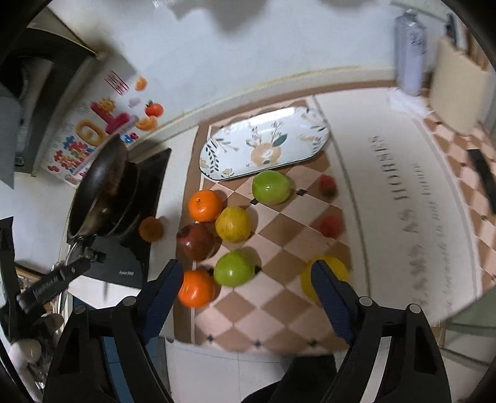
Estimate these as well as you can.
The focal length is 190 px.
Ignoring the half of the frame that the colourful poster is missing from, which half remains to look at, left or right?
Answer: Left
To put the colourful poster dead centre, is aiming the camera a bit more to the right the correct fix?
Answer: No
If someone who confuses left with right were asked to point at the object on the right here, which would they point at, the yellow apple near (233, 224) or the dull orange fruit near (151, 229)?
Answer: The dull orange fruit
